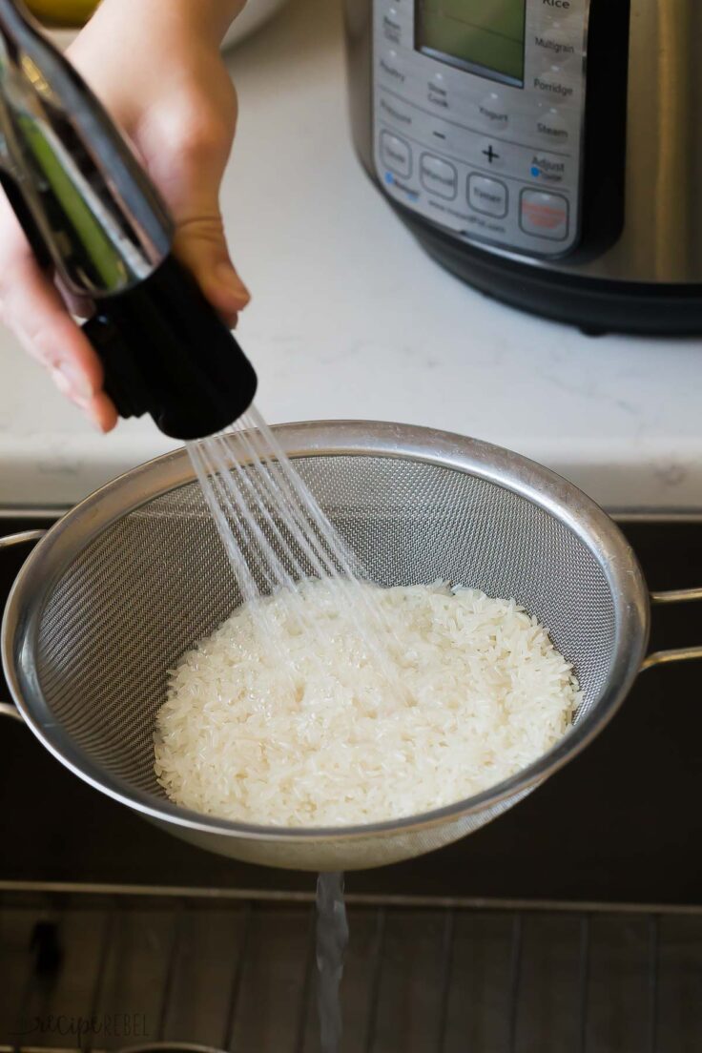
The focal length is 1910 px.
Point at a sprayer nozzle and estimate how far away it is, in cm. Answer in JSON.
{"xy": [171, 356], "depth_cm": 62.4}
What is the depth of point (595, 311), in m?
0.89
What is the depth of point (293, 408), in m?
0.89
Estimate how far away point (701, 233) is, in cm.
82.1
